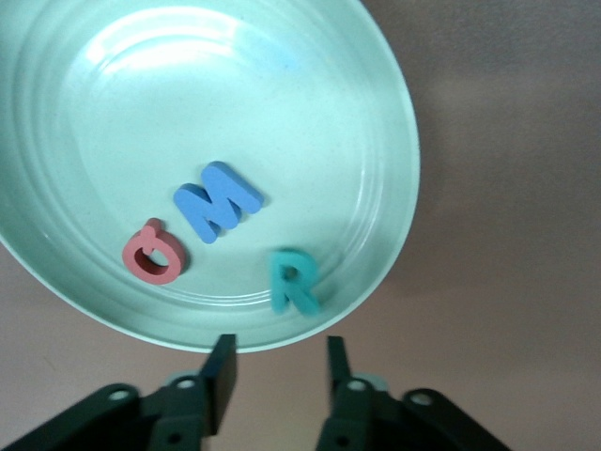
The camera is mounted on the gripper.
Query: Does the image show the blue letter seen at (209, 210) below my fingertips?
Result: No.
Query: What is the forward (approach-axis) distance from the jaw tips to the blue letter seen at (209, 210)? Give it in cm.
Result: Approximately 1.8 centimeters.
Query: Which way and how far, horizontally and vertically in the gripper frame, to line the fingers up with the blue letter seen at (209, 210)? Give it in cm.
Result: Left by 3.5 centimeters and up by 7.0 centimeters.
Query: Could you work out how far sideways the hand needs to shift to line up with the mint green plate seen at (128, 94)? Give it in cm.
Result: Left by 6.7 centimeters.
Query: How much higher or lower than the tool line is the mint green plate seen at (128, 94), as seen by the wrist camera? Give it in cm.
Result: Up by 12.2 centimeters.
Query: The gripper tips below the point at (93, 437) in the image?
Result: No.
